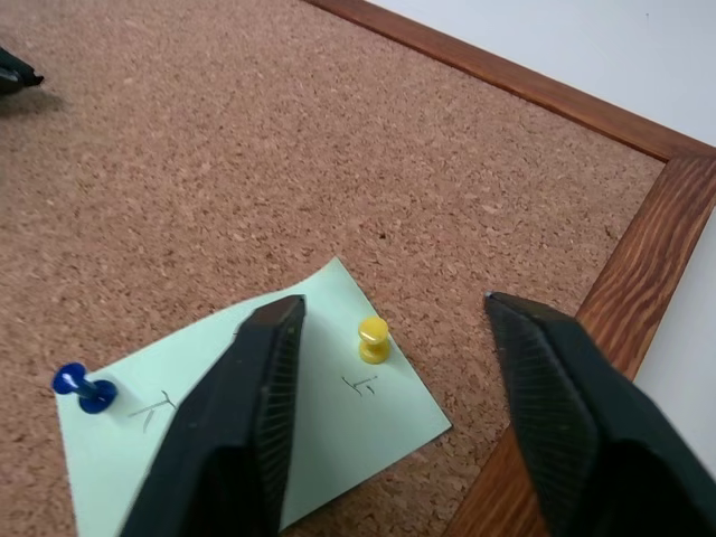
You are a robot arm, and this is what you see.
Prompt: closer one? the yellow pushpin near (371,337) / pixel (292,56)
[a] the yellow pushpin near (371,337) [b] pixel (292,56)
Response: [a]

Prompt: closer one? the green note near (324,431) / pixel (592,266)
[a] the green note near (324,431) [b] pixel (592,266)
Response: [a]

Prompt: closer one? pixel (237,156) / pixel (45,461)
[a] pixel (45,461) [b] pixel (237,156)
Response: [a]

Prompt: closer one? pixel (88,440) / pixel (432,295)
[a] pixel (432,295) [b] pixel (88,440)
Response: [b]

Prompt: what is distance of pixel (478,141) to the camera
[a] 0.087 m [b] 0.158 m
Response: [b]

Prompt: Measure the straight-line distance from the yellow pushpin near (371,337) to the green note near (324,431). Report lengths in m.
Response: 0.023 m

